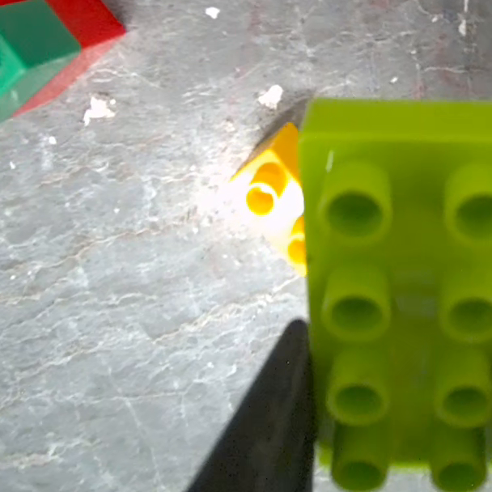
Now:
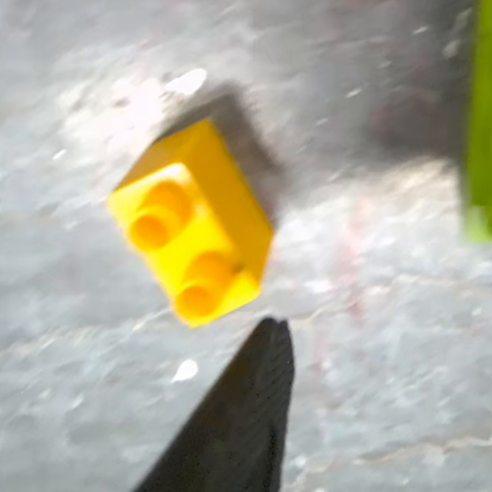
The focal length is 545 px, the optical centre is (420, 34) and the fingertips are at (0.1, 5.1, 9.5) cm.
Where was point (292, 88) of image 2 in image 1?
[348, 84]
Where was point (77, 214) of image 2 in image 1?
[211, 212]
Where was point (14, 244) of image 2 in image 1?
[172, 244]
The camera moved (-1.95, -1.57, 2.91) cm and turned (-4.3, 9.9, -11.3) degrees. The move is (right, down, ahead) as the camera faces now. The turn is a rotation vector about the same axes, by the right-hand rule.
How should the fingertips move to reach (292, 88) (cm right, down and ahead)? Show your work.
Same point in image 1: (348, 84)
Lens distortion: small
With the camera's turn undone = (348, 84) rotated by (4.3, -9.9, 11.3) degrees = (245, 19)
Parallax in y = 19 − 88 = -69 px
Pixels from centre = 19 − 34 = -15 px
Depth = (focal length × move down − pixels from centre × move ahead) / parallax = (545 × (-1.57) − (-15) × 2.91) / (-69) = (-855.65 − (-43.65)) / (-69) = -812 / (-69) = 11.8 cm
Right of the camera = (x − centre x) × depth / focal length = (292 − 420) × 11.8 / 545 = -2.8 cm
Down from the camera = (y − centre y) × depth / focal length = (88 − 34) × 11.8 / 545 = 1.2 cm
From the fingertips = (right, down, depth) − fingertips = (-2.8, 1.2, 11.8) − (0.1, 5.1, 9.5) = (-2.9, -3.9, 2.3) cm
If I closed now, would that point be between the fingertips? no
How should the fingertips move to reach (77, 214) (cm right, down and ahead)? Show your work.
Same point in image 1: (211, 212)
Lens distortion: small
With the camera's turn undone = (211, 212) rotated by (4.3, -9.9, 11.3) degrees = (70, 125)
Parallax in y = 125 − 214 = -89 px
Pixels from centre = 125 − 34 = 91 px
Depth = (focal length × move down − pixels from centre × move ahead) / parallax = (545 × (-1.57) − 91 × 2.91) / (-89) = (-855.65 − 264.81) / (-89) = -1120.46 / (-89) = 12.6 cm
Right of the camera ≈ -7.9 cm
Down from the camera ≈ 3.9 cm
From the fingertips = (right, down, depth) − fingertips = (-7.9, 3.9, 12.6) − (0.1, 5.1, 9.5) = (-8.0, -1.2, 3.1) cm
If I closed now, would that point be between the fingertips? no
